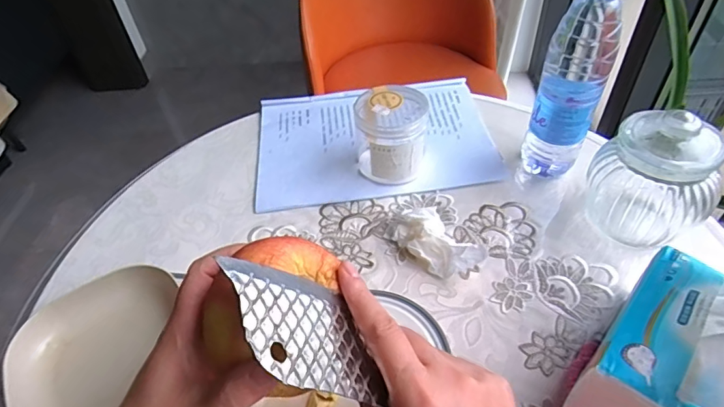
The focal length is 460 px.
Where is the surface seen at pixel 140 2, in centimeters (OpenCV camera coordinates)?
(-89.9, -81.4, 187.8)

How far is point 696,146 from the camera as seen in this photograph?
1.285 ft

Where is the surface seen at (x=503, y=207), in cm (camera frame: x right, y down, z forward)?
(15.5, 0.4, 50.5)

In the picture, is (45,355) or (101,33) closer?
(45,355)

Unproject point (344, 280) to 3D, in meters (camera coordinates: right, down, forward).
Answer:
(-0.010, 0.044, 0.266)

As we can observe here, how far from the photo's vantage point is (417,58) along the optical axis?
3.767 feet

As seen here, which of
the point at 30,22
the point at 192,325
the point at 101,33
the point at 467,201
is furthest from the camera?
the point at 101,33

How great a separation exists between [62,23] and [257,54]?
71.4 centimetres

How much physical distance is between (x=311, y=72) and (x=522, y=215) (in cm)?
68.5

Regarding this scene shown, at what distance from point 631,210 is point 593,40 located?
15.6 centimetres

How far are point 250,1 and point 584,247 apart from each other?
177.4cm

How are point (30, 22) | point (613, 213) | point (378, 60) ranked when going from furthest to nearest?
point (30, 22) → point (378, 60) → point (613, 213)

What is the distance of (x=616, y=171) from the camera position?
42.1 cm

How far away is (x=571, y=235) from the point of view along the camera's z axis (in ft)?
1.555

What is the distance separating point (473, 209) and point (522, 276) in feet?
0.310

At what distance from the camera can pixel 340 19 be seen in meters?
1.122

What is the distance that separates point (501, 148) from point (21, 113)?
6.322 ft

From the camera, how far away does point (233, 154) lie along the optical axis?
1.968 ft

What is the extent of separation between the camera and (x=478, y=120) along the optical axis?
23.84 inches

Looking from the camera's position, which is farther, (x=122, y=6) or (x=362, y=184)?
(x=122, y=6)

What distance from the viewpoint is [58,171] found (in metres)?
1.786

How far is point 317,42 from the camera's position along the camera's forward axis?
113.6 cm

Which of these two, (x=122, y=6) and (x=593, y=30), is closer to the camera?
(x=593, y=30)
